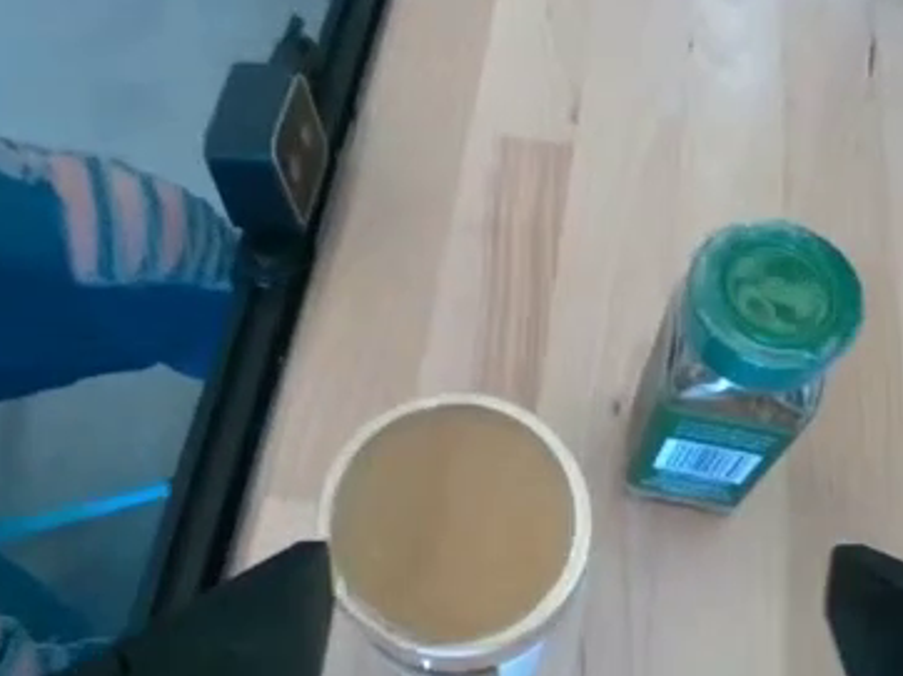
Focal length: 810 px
[request] If you scatter-plot the objects' pixel coordinates on matplotlib's default y-up axes without inverting them, which of the tan-lid jar seen at column 457, row 540 or the spice jar seen at column 742, row 367 is plotted lower? Return JSON.
[reply] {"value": "the spice jar"}
[request] Should a gripper that must stay clear of the spice jar seen at column 742, row 367 avoid moving right from the tan-lid jar seen at column 457, row 540, as seen by the camera? Return JSON.
[reply] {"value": "yes"}
[request] Suppose I flip the picture like a mirror. Where does the spice jar seen at column 742, row 367 land relative to the tan-lid jar seen at column 457, row 540: right or left? Return JSON.
[reply] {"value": "left"}
